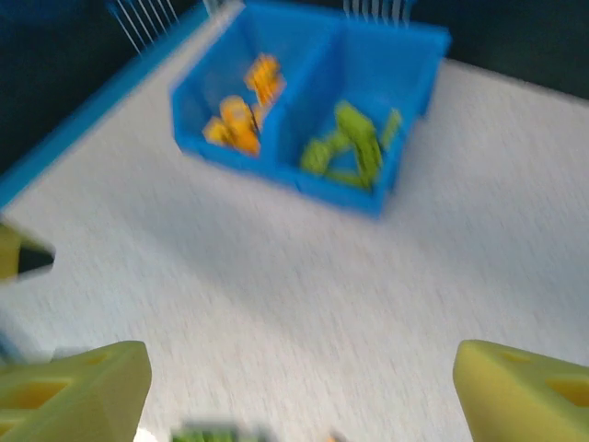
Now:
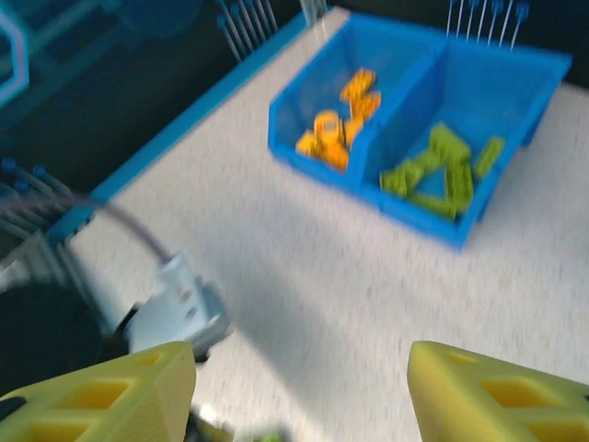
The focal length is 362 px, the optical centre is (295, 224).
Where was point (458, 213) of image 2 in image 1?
[372, 182]
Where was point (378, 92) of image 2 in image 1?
[282, 76]
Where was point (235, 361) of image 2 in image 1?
[165, 368]
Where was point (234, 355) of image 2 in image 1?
[162, 359]
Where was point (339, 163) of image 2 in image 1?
[251, 149]
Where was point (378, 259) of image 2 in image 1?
[303, 239]
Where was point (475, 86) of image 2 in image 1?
[374, 63]
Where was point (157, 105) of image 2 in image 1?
[47, 105]
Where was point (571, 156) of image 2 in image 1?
[464, 123]
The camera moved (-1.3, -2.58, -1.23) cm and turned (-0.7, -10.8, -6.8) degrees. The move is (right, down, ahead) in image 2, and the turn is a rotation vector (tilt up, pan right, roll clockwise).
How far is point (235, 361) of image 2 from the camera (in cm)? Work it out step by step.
Match in image 1: (165, 368)
Lens distortion: small
Without the rotation = (165, 368) rotated by (0.7, 10.8, 6.8) degrees = (224, 344)
Parallax in y = 344 - 361 = -17 px
Pixels from centre = 344 - 224 = 120 px
Depth = (focal length · move down - pixels from centre · move ahead) / parallax = (362 · (-2.58) - 120 · (-1.23)) / (-17) = (-933.96 - (-147.6)) / (-17) = -786.36 / (-17) = 46.3 cm
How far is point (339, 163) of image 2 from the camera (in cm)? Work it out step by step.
Match in image 1: (251, 149)
Lens distortion: small
Without the rotation = (251, 149) rotated by (0.7, 10.8, 6.8) degrees = (329, 144)
Parallax in y = 144 - 163 = -19 px
Pixels from centre = 144 - 224 = -80 px
Depth = (focal length · move down - pixels from centre · move ahead) / parallax = (362 · (-2.58) - (-80) · (-1.23)) / (-19) = (-933.96 - 98.4) / (-19) = -1032.36 / (-19) = 54.3 cm
